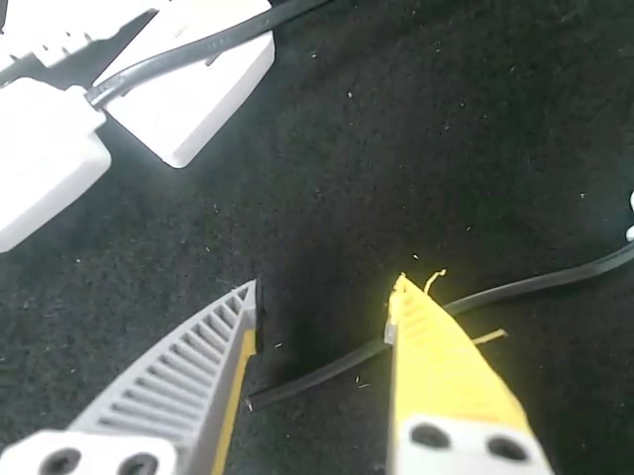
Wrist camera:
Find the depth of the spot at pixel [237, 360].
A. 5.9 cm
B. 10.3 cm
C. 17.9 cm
B. 10.3 cm
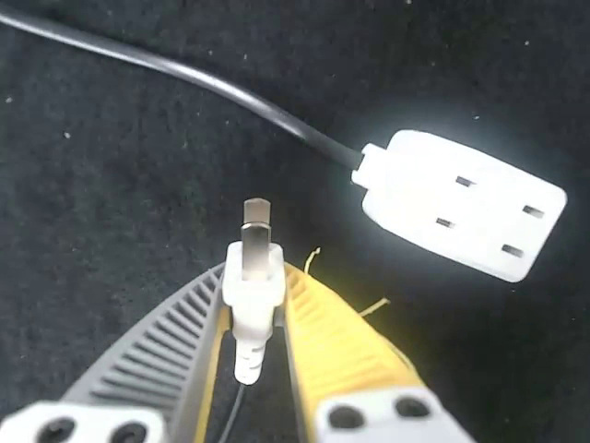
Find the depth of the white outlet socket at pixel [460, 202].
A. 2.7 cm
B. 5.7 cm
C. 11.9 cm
C. 11.9 cm
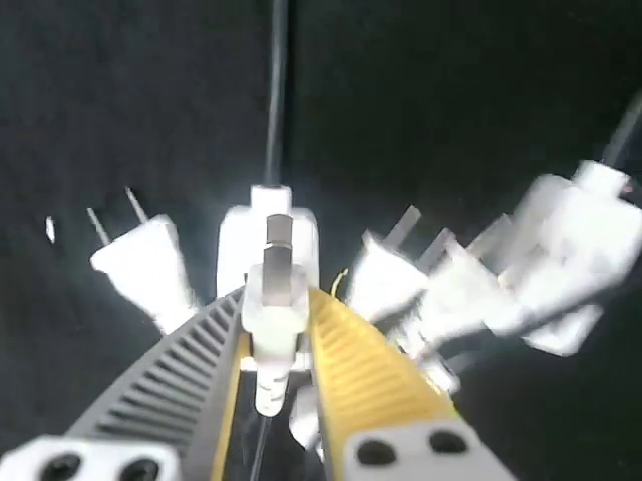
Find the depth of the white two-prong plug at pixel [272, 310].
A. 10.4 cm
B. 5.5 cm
A. 10.4 cm
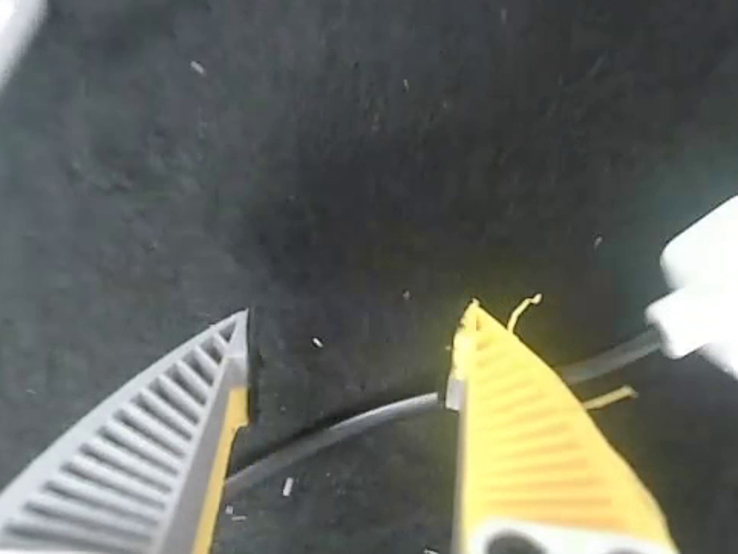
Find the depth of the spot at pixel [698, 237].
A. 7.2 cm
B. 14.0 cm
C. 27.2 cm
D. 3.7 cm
B. 14.0 cm
